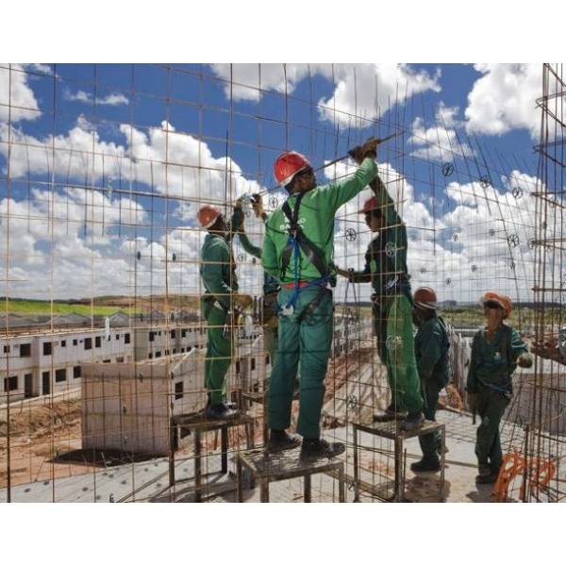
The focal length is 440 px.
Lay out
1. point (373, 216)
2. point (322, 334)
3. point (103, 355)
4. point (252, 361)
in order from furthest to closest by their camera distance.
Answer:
point (103, 355)
point (252, 361)
point (373, 216)
point (322, 334)

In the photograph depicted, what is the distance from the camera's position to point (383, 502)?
378 centimetres

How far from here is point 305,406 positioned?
301 cm

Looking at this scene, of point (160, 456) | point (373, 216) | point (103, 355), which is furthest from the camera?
point (103, 355)

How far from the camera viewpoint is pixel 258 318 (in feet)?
15.3

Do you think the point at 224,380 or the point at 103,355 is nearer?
the point at 224,380

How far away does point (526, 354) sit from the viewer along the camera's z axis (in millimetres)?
4332

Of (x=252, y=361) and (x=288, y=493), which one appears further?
(x=252, y=361)

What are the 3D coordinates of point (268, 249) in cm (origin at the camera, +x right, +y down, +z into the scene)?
(-11, -25, 325)

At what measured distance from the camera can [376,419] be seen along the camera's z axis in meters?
4.00

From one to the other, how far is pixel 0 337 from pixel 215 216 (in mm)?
2341

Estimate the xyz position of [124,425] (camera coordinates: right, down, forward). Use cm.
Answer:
(-312, 281, 862)

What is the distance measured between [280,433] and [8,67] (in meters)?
3.51

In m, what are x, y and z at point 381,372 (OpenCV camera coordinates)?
(1.00, 0.91, 4.46)

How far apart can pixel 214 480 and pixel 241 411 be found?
35.7 inches

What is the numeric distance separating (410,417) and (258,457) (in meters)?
1.48

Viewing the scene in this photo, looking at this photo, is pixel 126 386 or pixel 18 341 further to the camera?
pixel 18 341

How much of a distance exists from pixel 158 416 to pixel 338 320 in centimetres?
473

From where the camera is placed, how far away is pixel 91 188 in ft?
13.7

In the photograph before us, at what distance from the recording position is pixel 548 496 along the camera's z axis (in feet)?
12.3

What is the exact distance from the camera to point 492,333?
4.42 meters

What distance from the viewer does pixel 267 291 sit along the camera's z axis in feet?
16.2

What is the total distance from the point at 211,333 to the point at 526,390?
794cm
